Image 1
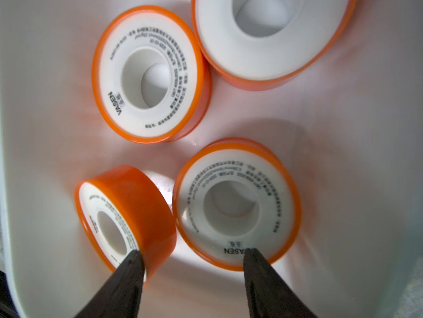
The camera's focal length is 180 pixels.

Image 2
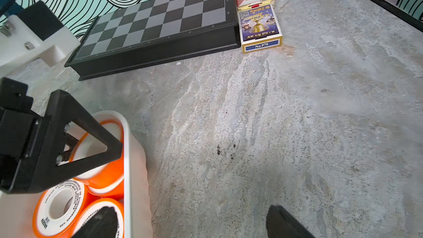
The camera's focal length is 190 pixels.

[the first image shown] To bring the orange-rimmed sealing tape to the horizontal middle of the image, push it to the right.
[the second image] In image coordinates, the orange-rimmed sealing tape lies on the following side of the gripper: left.
